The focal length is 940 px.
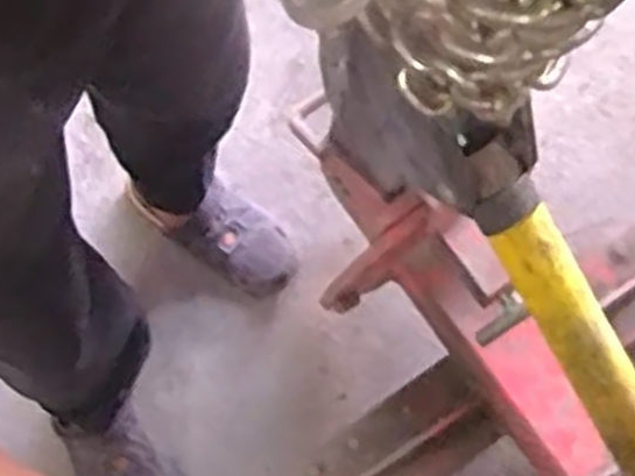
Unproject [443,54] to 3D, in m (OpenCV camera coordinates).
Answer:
(0.080, -0.117, 0.593)

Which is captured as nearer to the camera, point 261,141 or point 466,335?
point 466,335

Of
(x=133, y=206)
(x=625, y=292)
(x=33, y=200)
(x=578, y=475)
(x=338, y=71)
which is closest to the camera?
(x=33, y=200)

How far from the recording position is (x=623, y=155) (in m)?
1.326

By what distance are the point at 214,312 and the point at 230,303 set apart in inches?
0.96

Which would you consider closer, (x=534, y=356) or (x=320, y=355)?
(x=534, y=356)

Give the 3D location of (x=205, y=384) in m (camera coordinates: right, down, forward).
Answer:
(-0.151, 0.198, 1.257)

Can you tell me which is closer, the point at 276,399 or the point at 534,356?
the point at 534,356

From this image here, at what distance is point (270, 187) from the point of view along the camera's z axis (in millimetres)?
1314

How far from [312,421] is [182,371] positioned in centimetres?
18.9

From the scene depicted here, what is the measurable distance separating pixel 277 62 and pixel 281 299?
13.90 inches

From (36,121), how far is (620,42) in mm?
1031

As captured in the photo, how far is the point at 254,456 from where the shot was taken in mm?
1210

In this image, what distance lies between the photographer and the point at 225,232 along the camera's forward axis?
4.050 ft

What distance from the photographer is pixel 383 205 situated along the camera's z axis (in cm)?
100.6

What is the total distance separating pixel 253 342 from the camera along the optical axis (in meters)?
1.277

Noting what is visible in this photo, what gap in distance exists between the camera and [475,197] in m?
0.772

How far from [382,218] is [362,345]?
306 millimetres

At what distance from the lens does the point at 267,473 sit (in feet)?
3.931

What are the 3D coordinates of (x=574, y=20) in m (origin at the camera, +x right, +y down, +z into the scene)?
(0.131, -0.111, 0.477)

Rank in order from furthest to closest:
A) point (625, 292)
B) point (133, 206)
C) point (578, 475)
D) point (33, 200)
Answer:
1. point (133, 206)
2. point (625, 292)
3. point (578, 475)
4. point (33, 200)

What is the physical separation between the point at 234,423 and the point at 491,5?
86.9 centimetres

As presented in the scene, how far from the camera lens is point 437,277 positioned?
1.061 meters
